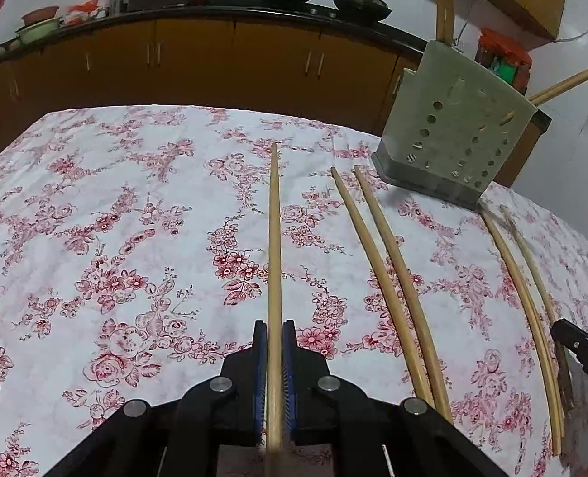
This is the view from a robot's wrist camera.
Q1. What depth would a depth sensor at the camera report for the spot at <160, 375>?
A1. 10.2 cm.

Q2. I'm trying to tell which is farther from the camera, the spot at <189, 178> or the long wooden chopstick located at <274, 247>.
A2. The spot at <189, 178>.

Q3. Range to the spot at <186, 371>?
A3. 10.7 cm.

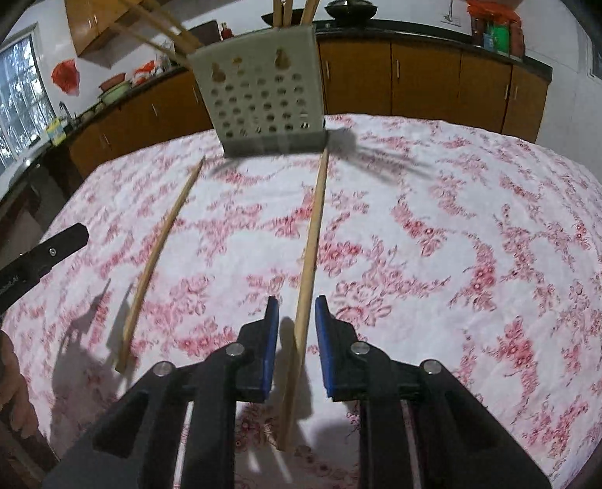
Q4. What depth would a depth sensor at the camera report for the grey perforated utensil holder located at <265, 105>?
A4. 22.1 cm.

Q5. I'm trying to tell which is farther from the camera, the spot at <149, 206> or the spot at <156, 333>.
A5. The spot at <149, 206>.

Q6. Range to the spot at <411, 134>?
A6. 26.9 cm.

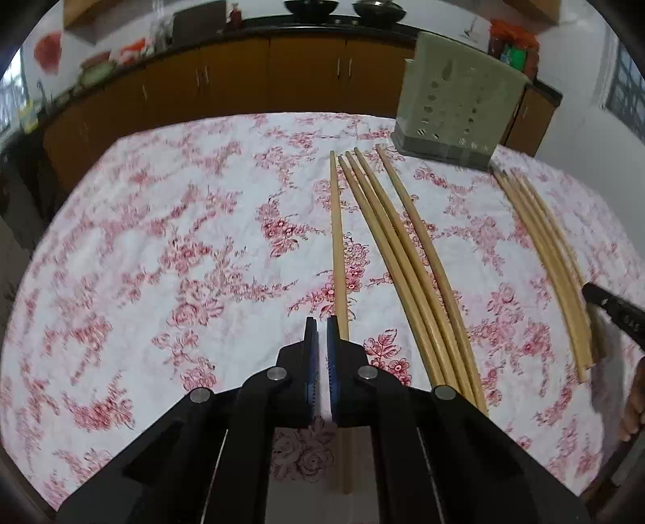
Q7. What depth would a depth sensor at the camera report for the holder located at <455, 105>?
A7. 19.5 cm.

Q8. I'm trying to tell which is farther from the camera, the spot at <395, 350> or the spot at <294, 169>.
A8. The spot at <294, 169>.

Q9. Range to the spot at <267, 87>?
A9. 107.4 cm.

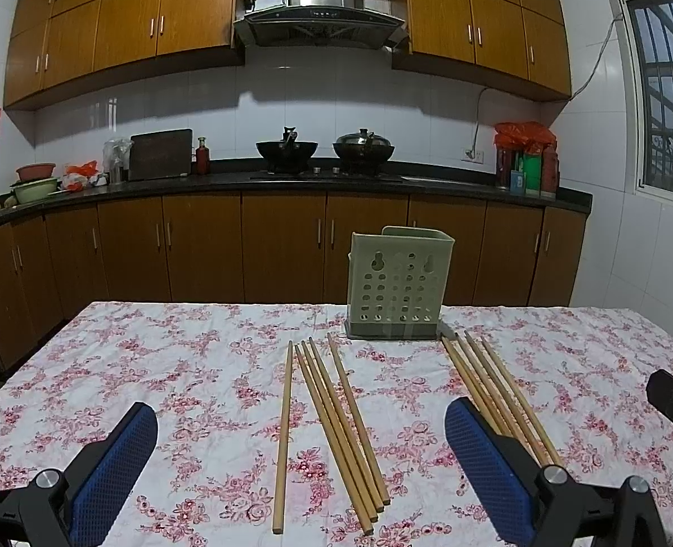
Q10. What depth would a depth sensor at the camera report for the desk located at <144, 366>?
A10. 36.4 cm.

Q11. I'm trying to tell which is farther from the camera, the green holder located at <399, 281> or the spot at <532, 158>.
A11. The spot at <532, 158>.

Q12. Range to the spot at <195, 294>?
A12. 161.3 cm.

